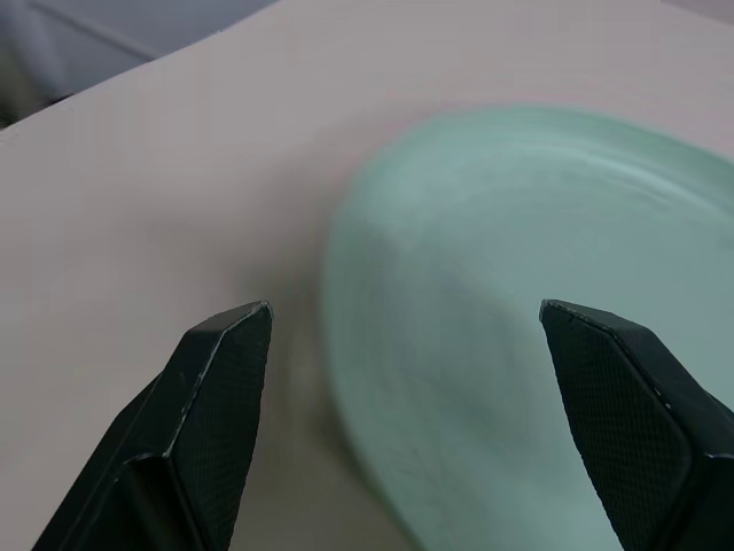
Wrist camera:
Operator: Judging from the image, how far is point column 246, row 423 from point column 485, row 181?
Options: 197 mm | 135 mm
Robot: 135 mm
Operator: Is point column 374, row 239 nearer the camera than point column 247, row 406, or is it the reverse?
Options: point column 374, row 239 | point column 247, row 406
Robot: point column 247, row 406
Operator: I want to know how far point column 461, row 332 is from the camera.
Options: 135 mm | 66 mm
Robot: 135 mm
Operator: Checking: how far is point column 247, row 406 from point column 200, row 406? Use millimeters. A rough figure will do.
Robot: 19 mm.
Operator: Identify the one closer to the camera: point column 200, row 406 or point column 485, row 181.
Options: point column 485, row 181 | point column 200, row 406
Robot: point column 200, row 406
